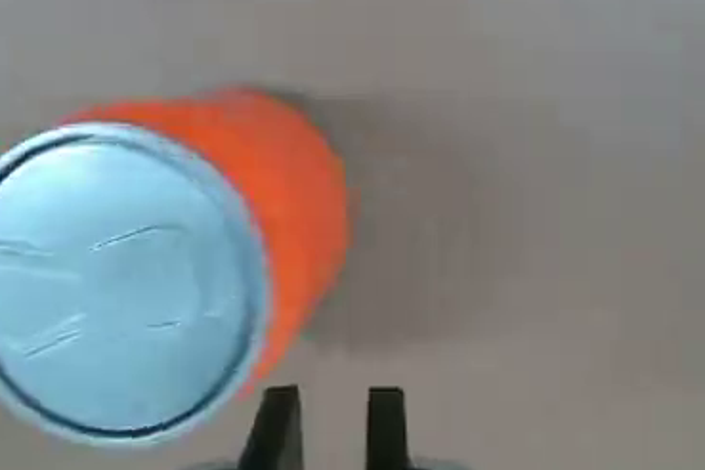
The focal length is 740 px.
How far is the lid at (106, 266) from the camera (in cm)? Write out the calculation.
Physical size: about 15.8 cm
Endpoints: (106, 125), (106, 442)
Size in the image = 442 - 125 = 317 px
Depth = focal length * physical size / size in the image = 740 * 15.8 / 317 = 36.9 cm
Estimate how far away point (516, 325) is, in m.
0.545
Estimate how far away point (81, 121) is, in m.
0.356
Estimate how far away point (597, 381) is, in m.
0.543
